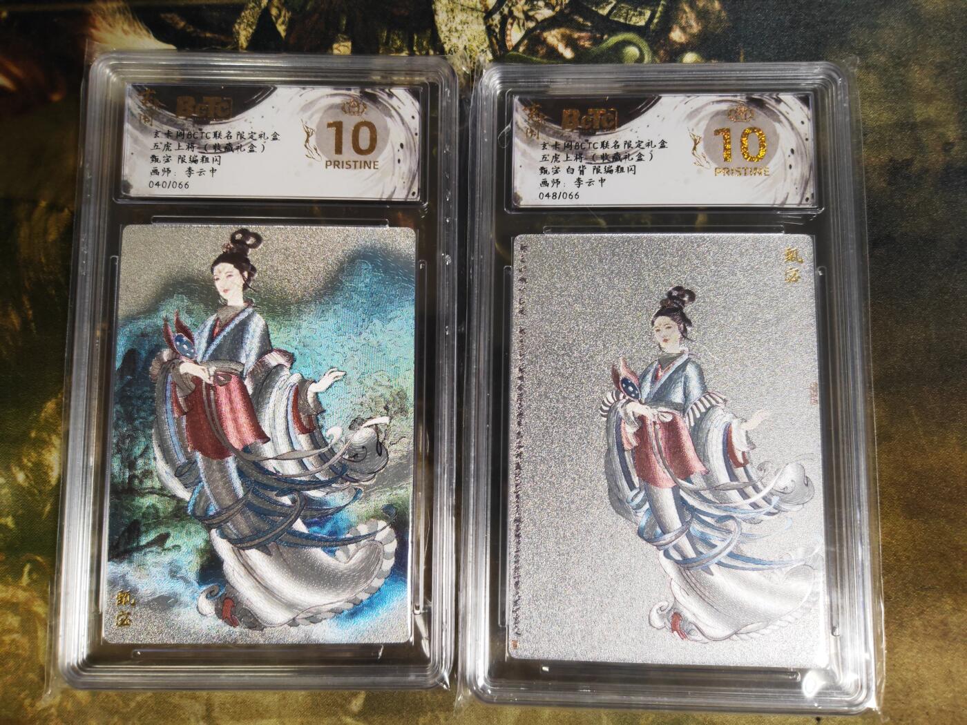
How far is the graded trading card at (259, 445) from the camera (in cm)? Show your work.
Edge pixels: (259, 225), (259, 643)
True span ≈ 8.9 cm
Span in the image = 643 - 225 = 418 px
Focal length ≈ 750 px
Distance from the camera = focal length × true span / span in the image = 750 × 8.9 / 418 = 16.0 cm
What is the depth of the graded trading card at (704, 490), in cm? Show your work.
Edge pixels: (670, 233), (670, 664)
True span ≈ 8.9 cm
Span in the image = 664 - 233 = 431 px
Distance from the camera = focal length × true span / span in the image = 750 × 8.9 / 431 = 15.5 cm
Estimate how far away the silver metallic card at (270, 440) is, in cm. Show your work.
Edge pixels: (259, 225), (259, 642)
True span ≈ 8.8 cm
Span in the image = 642 - 225 = 417 px
Distance from the camera = focal length × true span / span in the image = 750 × 8.8 / 417 = 15.8 cm
